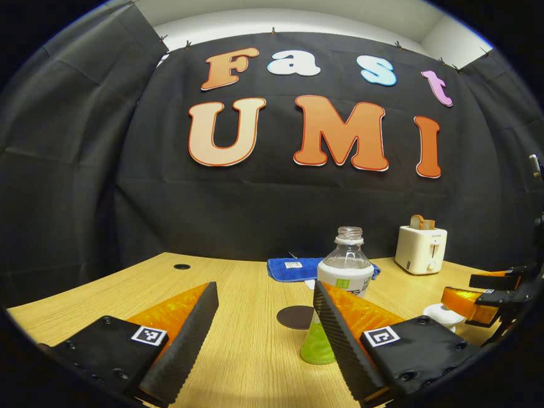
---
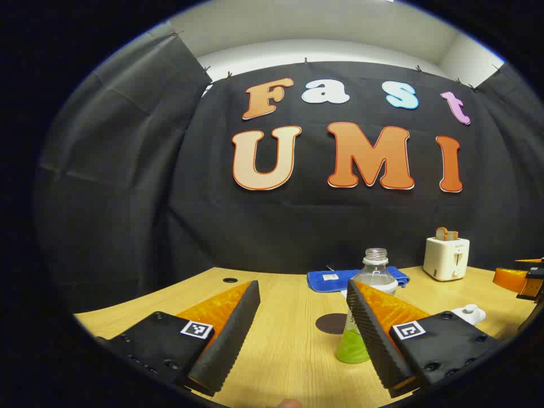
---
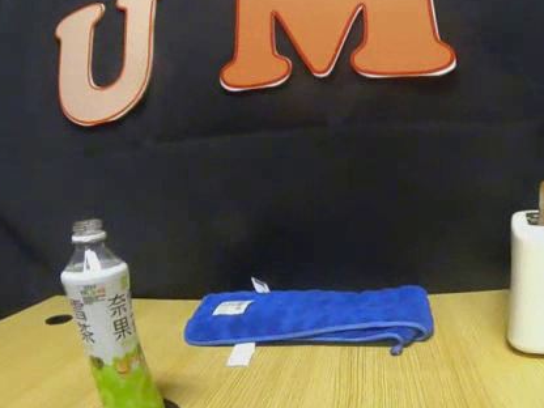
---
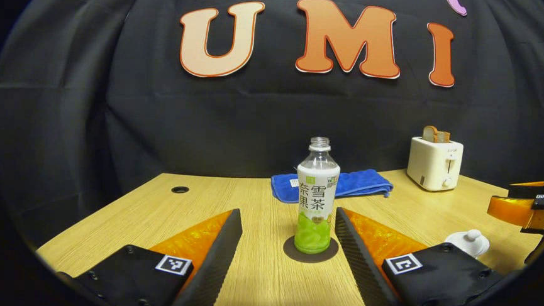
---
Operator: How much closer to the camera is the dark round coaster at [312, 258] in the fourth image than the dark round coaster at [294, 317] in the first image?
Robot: 0.221 m
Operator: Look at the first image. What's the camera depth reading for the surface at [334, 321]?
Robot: About 0.093 m
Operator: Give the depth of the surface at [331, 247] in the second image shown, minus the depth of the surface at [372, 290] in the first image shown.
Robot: 0.220 m
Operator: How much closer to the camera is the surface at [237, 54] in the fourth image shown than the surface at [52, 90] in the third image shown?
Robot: 0.547 m
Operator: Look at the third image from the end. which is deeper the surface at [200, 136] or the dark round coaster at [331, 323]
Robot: The surface at [200, 136]
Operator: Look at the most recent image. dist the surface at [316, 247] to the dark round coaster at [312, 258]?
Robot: About 0.008 m
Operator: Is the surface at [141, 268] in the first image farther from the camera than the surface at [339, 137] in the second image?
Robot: No
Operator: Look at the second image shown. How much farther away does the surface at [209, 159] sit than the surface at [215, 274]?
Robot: About 0.145 m
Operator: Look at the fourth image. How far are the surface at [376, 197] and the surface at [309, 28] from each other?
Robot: About 0.231 m
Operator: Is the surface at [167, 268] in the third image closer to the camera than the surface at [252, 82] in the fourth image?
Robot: No
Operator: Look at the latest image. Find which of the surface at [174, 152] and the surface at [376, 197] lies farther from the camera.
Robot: The surface at [174, 152]
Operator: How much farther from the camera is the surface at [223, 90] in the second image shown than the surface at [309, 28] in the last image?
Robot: 0.672 m
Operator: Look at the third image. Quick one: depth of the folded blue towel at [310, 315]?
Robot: About 0.536 m
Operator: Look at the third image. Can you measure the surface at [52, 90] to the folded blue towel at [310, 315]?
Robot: About 0.703 m
